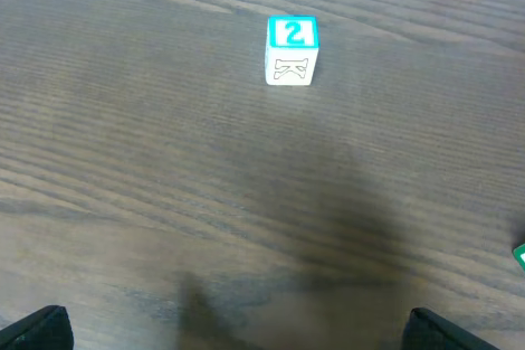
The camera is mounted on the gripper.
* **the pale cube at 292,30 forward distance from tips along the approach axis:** 0.170 metres
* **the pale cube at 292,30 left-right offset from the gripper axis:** right 0.035 metres
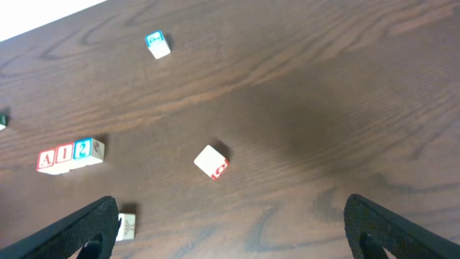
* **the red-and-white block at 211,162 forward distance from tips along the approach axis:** 0.182 metres
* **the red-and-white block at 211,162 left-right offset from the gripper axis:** left 0.022 metres
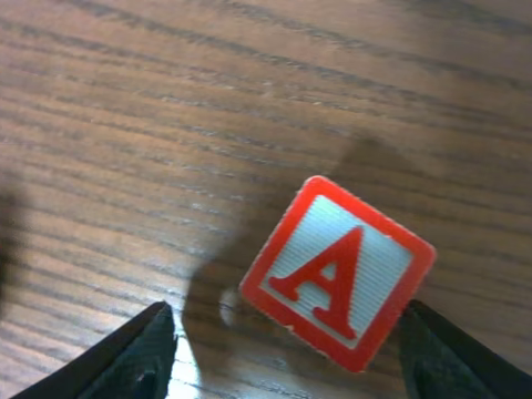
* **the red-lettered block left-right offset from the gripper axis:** right 0.012 metres
